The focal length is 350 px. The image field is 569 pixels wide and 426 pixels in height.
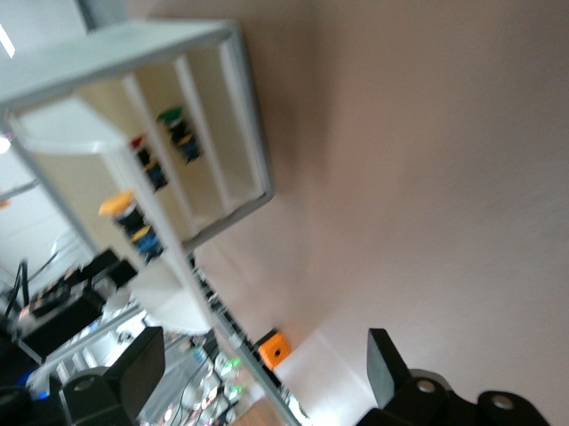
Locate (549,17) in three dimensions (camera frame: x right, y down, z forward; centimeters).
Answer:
(15.4, -11.7, 20.2)

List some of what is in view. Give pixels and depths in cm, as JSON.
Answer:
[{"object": "cabinet", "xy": [134, 45], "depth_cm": 41.8}]

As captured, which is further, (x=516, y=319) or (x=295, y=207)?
(x=295, y=207)

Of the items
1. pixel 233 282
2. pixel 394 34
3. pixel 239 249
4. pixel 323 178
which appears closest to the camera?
pixel 394 34

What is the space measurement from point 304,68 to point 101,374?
0.359m

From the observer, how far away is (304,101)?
0.416m

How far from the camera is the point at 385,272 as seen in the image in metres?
0.461

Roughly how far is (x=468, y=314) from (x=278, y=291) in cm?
54.5

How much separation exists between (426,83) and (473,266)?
181mm

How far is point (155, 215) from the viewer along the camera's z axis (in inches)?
13.23

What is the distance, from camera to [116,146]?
270mm

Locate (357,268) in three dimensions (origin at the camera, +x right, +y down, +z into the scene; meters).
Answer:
(0.104, 0.077, 0.511)

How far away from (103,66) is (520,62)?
37.7 centimetres

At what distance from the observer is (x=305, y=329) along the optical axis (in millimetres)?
851

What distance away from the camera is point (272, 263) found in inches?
31.31

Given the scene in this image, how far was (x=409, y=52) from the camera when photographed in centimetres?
28.0

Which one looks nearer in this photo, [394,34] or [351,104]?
[394,34]

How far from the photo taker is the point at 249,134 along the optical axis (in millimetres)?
523
